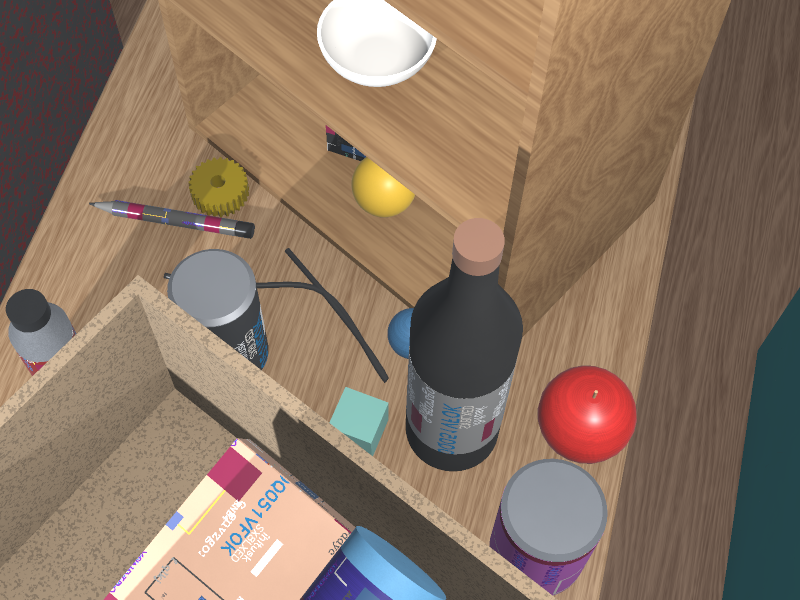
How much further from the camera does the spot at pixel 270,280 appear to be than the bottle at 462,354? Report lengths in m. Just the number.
0.255
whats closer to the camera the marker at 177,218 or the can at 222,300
can
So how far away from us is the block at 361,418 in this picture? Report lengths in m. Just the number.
0.930
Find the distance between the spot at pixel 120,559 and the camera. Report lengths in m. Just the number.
0.910
